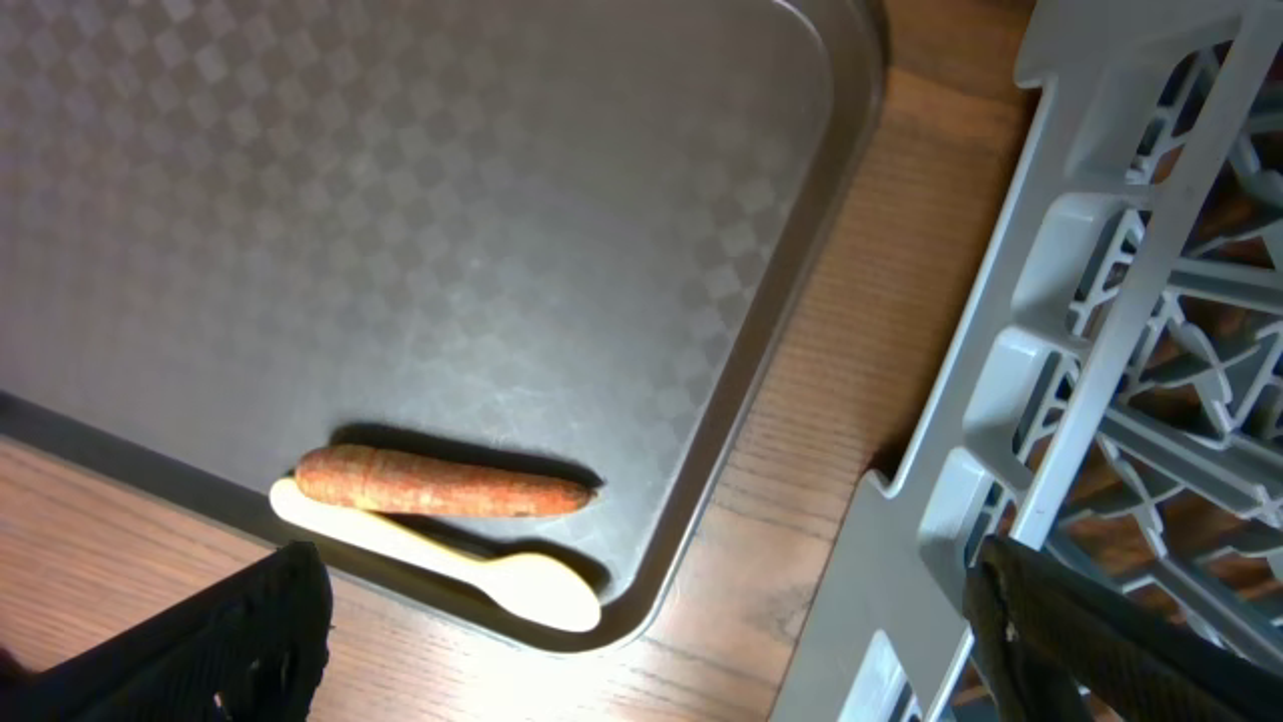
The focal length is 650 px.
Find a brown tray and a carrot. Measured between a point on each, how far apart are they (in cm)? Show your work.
Brown tray: at (425, 227), depth ~ 26.6 cm
Carrot: at (363, 478), depth ~ 26.9 cm
Difference in the image plane ~ 10.7 cm
Depth difference = 26.9 - 26.6 = 0.3 cm
Distance = sqrt(difference in the image plane**2 + depth difference**2) = sqrt(10.7**2 + 0.3**2) = 10.7 cm
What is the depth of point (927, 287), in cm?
25.1
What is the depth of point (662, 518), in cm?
28.4
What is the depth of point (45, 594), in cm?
34.1
